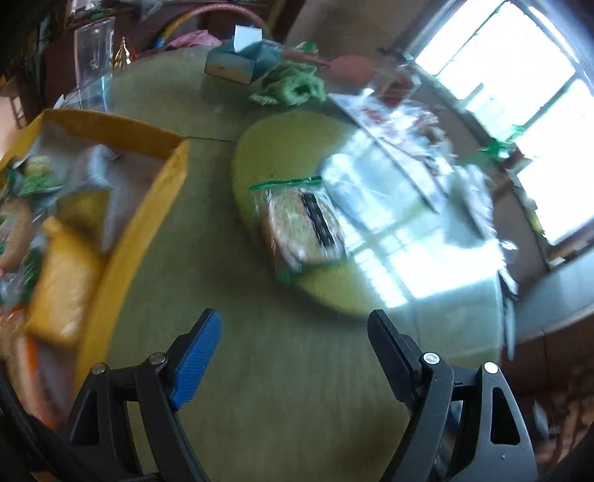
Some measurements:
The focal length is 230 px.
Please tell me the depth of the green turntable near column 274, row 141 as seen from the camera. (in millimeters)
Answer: 253 millimeters
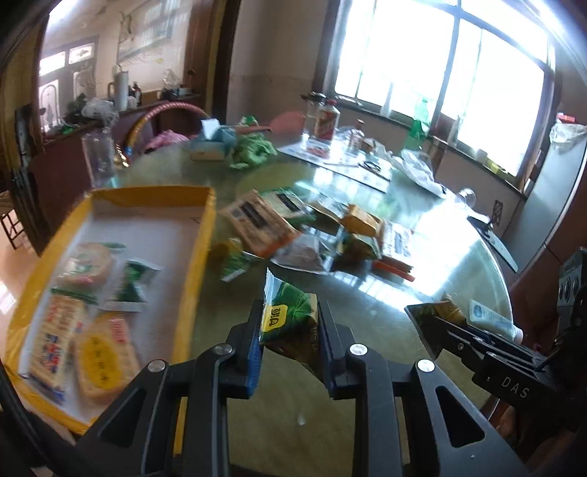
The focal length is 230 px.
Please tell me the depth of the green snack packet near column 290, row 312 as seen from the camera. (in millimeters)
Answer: 101 millimeters
